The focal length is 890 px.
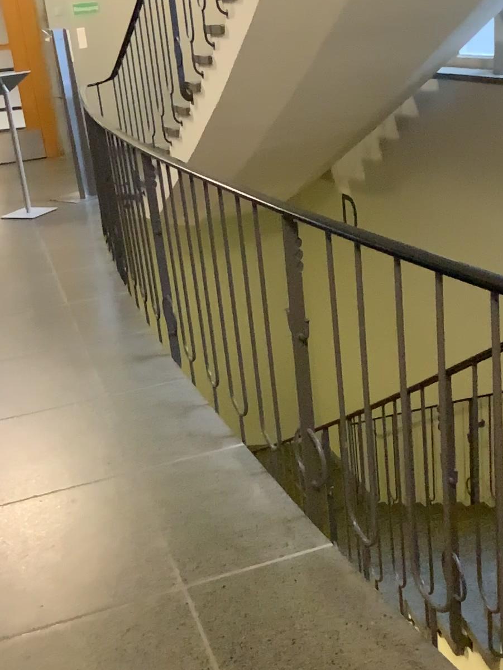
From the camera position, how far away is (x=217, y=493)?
274cm

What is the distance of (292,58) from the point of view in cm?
469

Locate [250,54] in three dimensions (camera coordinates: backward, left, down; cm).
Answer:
(-469, 0, -149)

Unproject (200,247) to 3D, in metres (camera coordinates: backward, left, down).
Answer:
(-3.05, 0.17, -0.30)

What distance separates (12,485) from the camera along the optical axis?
292 centimetres

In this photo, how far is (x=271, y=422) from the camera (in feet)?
9.02

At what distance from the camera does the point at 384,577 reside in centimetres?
358

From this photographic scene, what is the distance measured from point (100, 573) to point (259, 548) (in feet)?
1.42

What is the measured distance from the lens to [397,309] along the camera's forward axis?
1971 mm

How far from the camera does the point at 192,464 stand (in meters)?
2.93

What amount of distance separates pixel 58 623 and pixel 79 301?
268cm

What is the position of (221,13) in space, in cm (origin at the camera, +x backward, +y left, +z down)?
(-457, 16, -167)

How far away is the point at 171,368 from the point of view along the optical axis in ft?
12.1

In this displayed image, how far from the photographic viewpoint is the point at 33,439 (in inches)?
127
